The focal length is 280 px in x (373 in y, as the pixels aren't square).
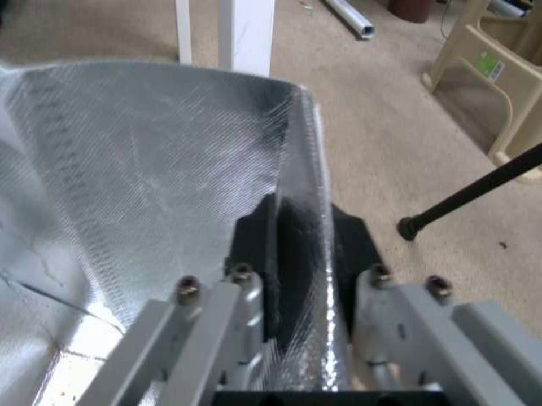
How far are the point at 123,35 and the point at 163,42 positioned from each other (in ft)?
0.365

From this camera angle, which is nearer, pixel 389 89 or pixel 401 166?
pixel 401 166

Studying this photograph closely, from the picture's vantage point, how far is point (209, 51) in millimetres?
796

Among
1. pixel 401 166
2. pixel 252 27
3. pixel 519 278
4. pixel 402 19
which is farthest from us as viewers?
pixel 402 19

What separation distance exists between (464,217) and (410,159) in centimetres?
13.8

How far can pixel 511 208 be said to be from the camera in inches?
22.01

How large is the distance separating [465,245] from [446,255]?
51 millimetres

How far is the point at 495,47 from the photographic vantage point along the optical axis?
0.656 metres

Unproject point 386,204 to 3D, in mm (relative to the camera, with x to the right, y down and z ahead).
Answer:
(213, 0, 512)

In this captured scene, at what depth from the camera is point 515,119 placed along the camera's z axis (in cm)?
61.5

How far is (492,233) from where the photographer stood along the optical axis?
50.9 centimetres

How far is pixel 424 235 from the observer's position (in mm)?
481

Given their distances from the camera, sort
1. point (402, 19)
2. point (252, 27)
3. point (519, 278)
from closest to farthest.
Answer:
point (252, 27) → point (519, 278) → point (402, 19)

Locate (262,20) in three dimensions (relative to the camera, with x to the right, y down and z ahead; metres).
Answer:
(-0.007, -0.097, 0.191)

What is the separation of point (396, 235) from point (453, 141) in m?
0.347

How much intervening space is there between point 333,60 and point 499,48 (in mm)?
412

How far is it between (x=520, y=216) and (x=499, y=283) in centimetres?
18.4

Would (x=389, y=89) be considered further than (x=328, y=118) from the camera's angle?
Yes

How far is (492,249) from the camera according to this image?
486 millimetres

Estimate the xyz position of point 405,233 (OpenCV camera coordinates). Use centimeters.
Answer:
(22.6, 3.7, 46.5)

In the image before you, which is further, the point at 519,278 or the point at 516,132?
the point at 516,132

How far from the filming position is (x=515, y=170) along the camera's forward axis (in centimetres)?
31.2

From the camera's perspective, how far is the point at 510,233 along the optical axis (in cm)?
51.7
